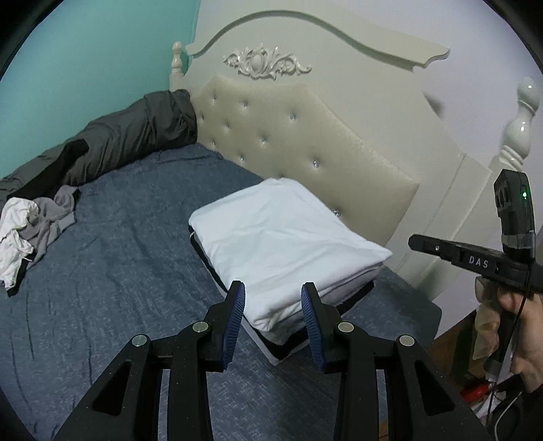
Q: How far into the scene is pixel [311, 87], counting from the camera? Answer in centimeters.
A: 42
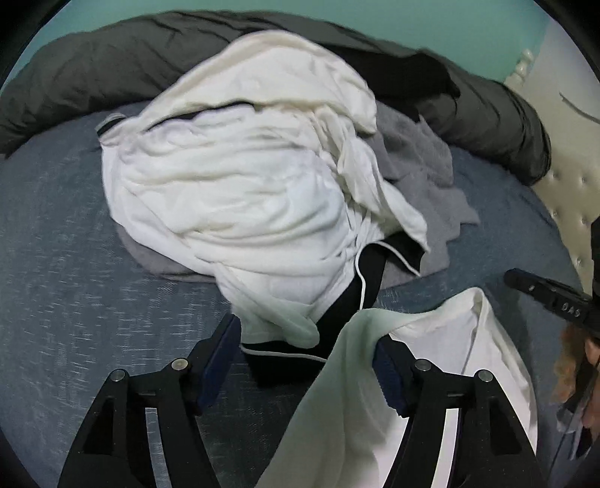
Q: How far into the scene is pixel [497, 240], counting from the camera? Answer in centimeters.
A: 30
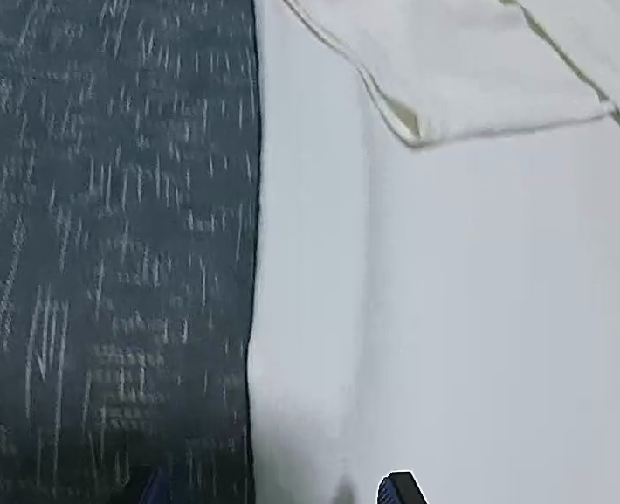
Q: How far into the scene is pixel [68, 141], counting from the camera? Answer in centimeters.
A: 17
